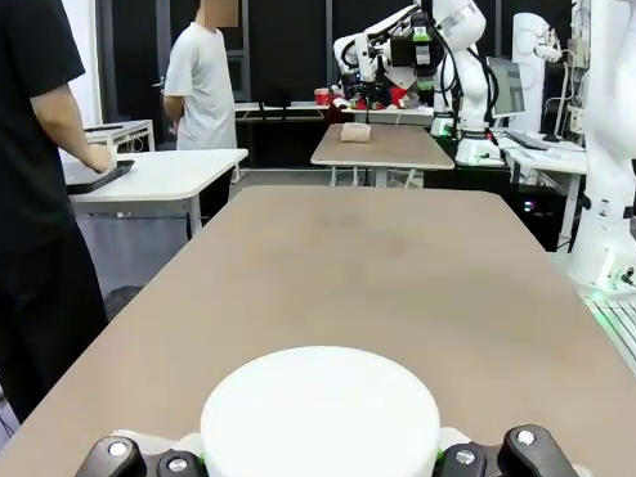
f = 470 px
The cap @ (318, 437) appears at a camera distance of 9 centimetres.
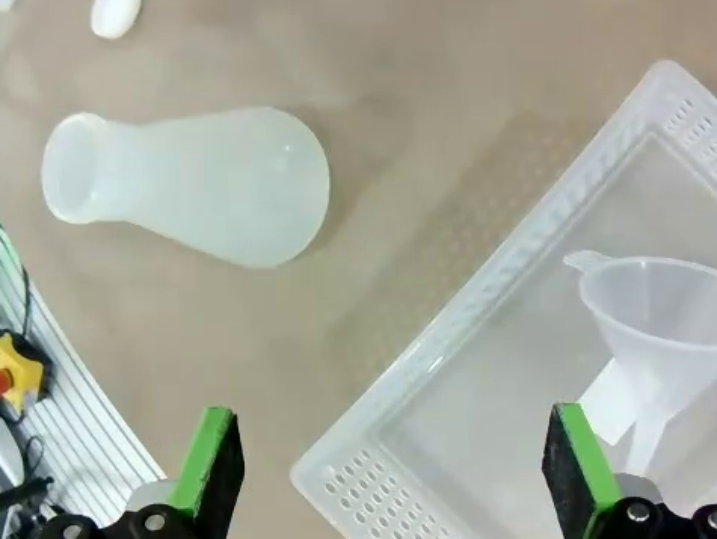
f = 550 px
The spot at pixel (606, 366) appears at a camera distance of 29 centimetres.
